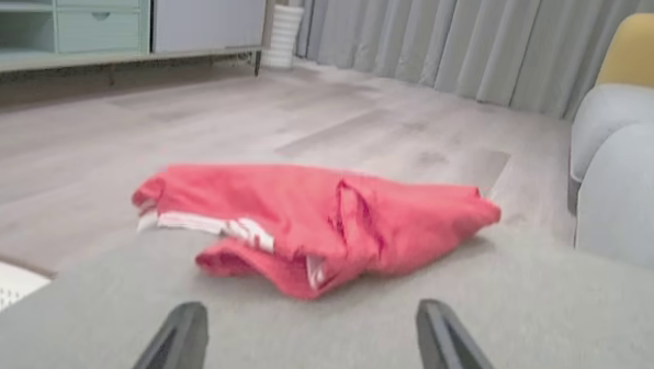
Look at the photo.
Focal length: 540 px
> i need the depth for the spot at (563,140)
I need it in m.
About 2.960m.
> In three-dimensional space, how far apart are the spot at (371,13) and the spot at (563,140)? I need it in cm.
About 168.0cm.
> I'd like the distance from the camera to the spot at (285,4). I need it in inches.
About 138.9in.
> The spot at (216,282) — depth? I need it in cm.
About 33.3cm.
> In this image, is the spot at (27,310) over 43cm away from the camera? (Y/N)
N.
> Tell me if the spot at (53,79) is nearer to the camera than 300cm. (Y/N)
Y.
